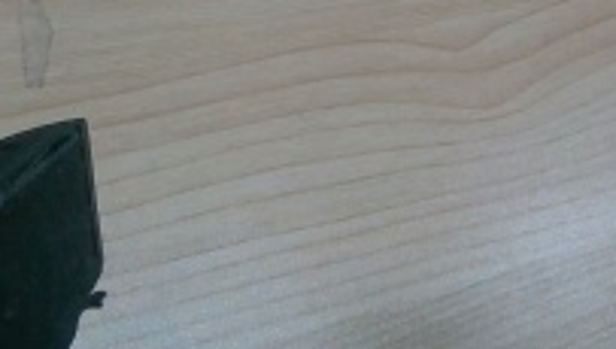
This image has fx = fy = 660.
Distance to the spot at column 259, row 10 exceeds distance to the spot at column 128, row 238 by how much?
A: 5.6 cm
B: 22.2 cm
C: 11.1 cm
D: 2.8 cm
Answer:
A
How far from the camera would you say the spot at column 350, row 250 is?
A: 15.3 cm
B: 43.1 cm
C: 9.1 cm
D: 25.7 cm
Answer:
A
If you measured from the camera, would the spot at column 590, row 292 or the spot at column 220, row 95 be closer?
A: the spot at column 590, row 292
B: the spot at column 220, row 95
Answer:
A
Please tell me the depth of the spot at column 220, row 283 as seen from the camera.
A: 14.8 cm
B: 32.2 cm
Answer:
A
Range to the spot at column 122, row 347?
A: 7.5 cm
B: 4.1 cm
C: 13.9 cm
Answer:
C
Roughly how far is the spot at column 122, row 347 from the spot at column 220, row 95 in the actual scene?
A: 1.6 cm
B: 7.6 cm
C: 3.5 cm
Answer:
B
